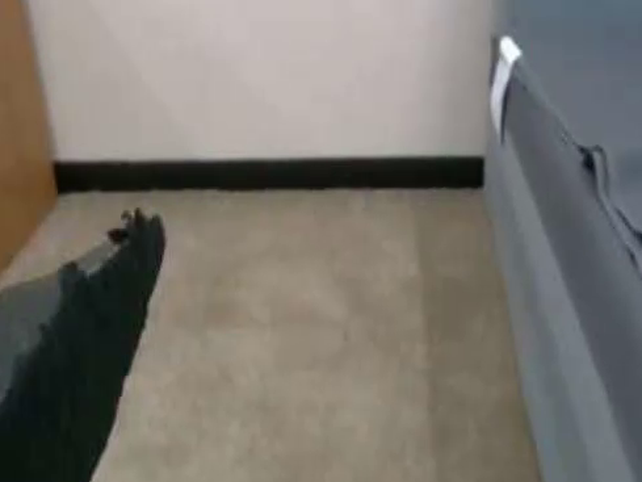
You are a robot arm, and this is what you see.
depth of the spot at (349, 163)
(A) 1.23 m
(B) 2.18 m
(A)
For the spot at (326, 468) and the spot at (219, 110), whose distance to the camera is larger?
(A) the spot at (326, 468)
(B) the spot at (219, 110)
(B)
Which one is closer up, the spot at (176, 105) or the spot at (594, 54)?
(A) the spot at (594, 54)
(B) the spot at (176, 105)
(A)
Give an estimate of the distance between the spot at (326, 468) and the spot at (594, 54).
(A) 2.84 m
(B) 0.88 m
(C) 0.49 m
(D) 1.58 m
(C)
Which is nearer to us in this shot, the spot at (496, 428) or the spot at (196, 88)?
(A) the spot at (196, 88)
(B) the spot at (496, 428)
(B)
